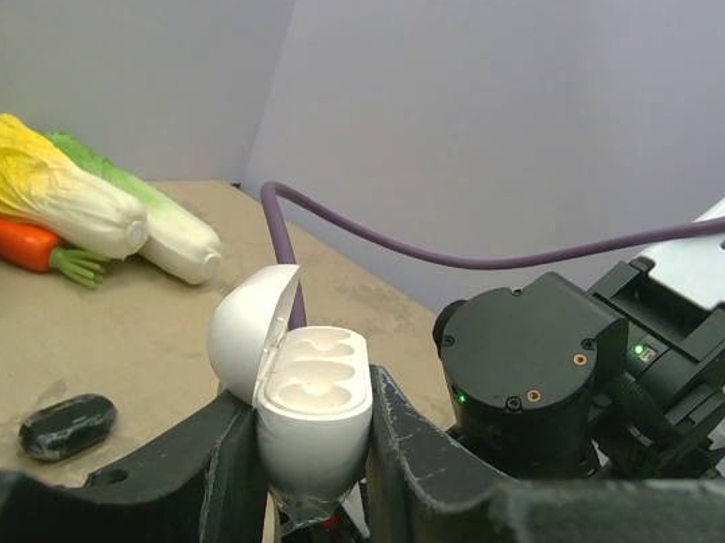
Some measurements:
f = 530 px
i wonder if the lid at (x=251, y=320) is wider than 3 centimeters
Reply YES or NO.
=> NO.
